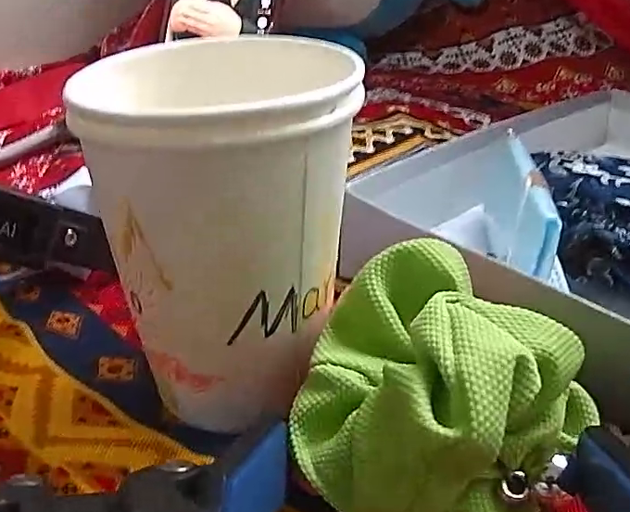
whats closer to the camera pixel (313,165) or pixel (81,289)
Pixel (313,165).
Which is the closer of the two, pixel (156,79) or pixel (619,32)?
Pixel (156,79).
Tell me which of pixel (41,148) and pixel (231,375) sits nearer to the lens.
Pixel (231,375).
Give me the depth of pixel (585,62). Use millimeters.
477 millimeters.
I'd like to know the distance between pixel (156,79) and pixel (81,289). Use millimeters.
96 millimeters.
